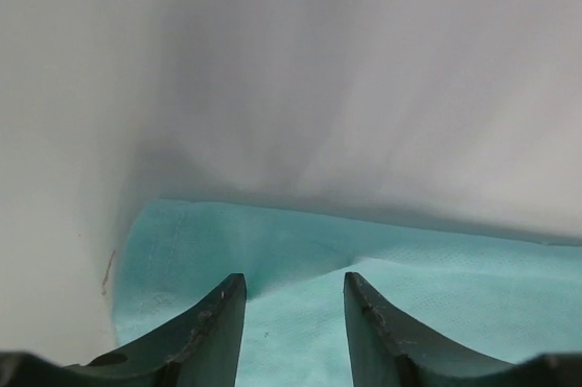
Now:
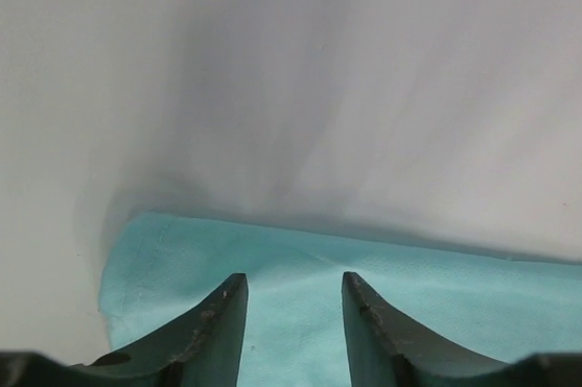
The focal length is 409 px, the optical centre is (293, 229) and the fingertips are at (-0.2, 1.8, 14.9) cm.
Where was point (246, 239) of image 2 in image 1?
[263, 223]
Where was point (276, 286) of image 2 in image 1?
[293, 271]
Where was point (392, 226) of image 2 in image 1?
[420, 210]
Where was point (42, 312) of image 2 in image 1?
[45, 307]
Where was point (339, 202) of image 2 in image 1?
[362, 183]
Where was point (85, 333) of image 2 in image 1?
[92, 328]
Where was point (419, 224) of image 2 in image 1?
[450, 207]
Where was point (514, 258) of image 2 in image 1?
[551, 242]
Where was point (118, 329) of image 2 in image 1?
[127, 322]
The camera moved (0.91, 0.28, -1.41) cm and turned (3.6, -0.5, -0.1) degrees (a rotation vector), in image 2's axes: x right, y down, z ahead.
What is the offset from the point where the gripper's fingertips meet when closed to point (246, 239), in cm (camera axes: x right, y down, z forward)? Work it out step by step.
Match in image 1: (263, 223)
Lens distortion: small
Corrected for the turn = (263, 223) rotated by (-3.6, 0.5, 0.1) degrees = (267, 249)
Disparity in x = 267 - 246 = 21 px
Pixels from centre = 267 - 293 = -26 px
Depth = (focal length · move right - pixels from centre · move ahead) / disparity = (409 · 0.91 - (-26) · (-1.41)) / 21 = (372.19 - 36.66) / 21 = 335.53 / 21 = 16.0 cm
Right of the camera = (x - centre x) · depth / focal length = (246 - 293) · 16.0 / 409 = -1.8 cm
Down from the camera = (y - centre y) · depth / focal length = (239 - 229) · 16.0 / 409 = 0.4 cm
Offset = (right, down, depth) - fingertips = (-1.8, 0.4, 16.0) - (-0.2, 1.8, 14.9) = (-1.6, -1.4, 1.1) cm
Would the fingertips close on that exact spot? no
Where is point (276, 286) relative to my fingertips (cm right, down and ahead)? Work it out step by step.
Match in image 1: (293, 271)
Lens distortion: small
Corrected for the turn = (293, 271) rotated by (-3.6, 0.5, 0.1) degrees = (296, 297)
Disparity in x = 296 - 276 = 20 px
Pixels from centre = 296 - 293 = 3 px
Depth = (focal length · move right - pixels from centre · move ahead) / disparity = (409 · 0.91 - 3 · (-1.41)) / 20 = (372.19 - (-4.23)) / 20 = 376.42 / 20 = 18.8 cm
Right of the camera = (x - centre x) · depth / focal length = (276 - 293) · 18.8 / 409 = -0.8 cm
Down from the camera = (y - centre y) · depth / focal length = (286 - 229) · 18.8 / 409 = 2.6 cm
Offset = (right, down, depth) - fingertips = (-0.8, 2.6, 18.8) - (-0.2, 1.8, 14.9) = (-0.6, 0.8, 3.9) cm
Would the fingertips close on that exact spot? no
